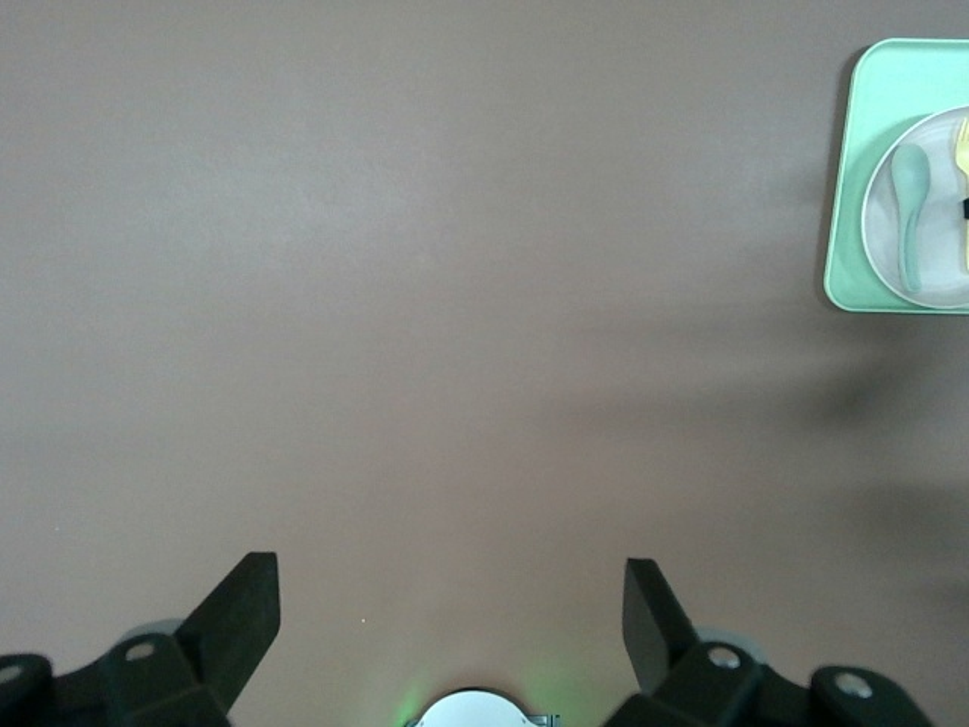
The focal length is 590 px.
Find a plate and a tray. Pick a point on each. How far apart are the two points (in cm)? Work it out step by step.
Plate: pixel (878, 227), depth ≈ 60.7 cm
Tray: pixel (845, 182), depth ≈ 60.4 cm
Difference in the image plane ≈ 5.9 cm
Depth difference = 60.7 - 60.4 = 0.3 cm
Distance = √(difference in the image plane² + depth difference²) = √(5.9² + 0.3²) = 5.9 cm
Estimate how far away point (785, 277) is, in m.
0.625
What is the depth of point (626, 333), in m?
0.636
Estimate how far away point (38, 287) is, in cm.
62.5
